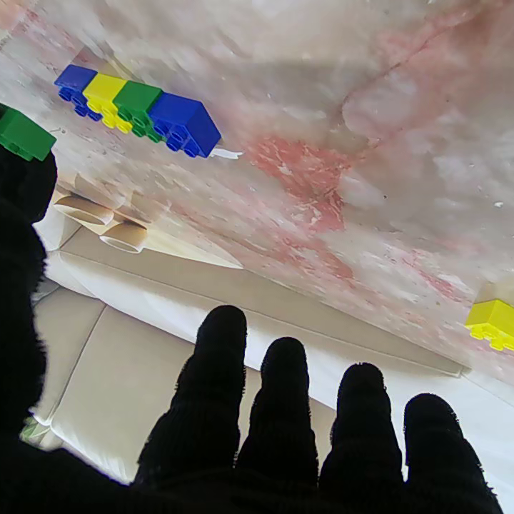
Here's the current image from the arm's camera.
| distance from the yellow brick located at (497, 323) to the blue brick located at (180, 116) | 24.3 centimetres. |
| the blue brick located at (180, 116) measured width | 3.1 centimetres. |
| the blue brick located at (180, 116) estimated length | 4.6 centimetres. |
